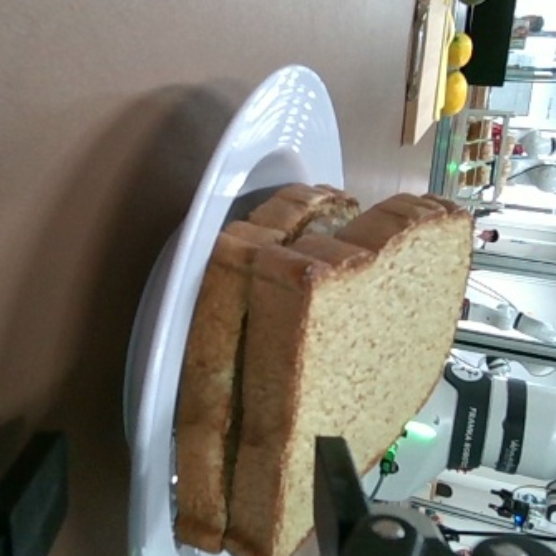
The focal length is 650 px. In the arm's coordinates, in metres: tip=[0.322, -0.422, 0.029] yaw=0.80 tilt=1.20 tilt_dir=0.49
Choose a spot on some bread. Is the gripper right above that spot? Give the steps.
Bread: at (352, 311)
Where the gripper would land: (165, 479)
Offset right in the image ≈ 0.061 m
Offset up in the image ≈ 0.025 m
Image right, in the arm's axes = (cos(yaw), sin(yaw)) = (cos(0.80), sin(0.80)) = (0.697, 0.717)
Image up, in the arm's axes = (-sin(yaw), cos(yaw)) = (-0.717, 0.697)
Move = offset right × image right + offset up × image up = 0.061 × (0.697, 0.717) + 0.025 × (-0.717, 0.697) = (0.025, 0.061) m
New position = tip + move = (0.322, -0.422) + (0.025, 0.061) = (0.347, -0.361) m
Length of the move = √(0.025² + 0.061²) = 0.066 m
Lined up (within 0.02 m)? 0.066 ≥ 0.02, so no
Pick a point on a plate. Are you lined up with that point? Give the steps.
Plate: at (282, 136)
Where the gripper would land: (165, 479)
Offset right in the image ≈ 0.101 m
Offset up in the image ≈ 0.069 m
Image right, in the arm's axes = (cos(yaw), sin(yaw)) = (cos(0.80), sin(0.80)) = (0.697, 0.717)
Image up, in the arm's axes = (-sin(yaw), cos(yaw)) = (-0.717, 0.697)
Move = offset right × image right + offset up × image up = 0.101 × (0.697, 0.717) + 0.069 × (-0.717, 0.697) = (0.021, 0.121) m
New position = tip + move = (0.322, -0.422) + (0.021, 0.121) = (0.343, -0.301) m
Length of the move = √(0.021² + 0.121²) = 0.123 m
Lined up (within 0.02 m)? 0.123 ≥ 0.02, so no
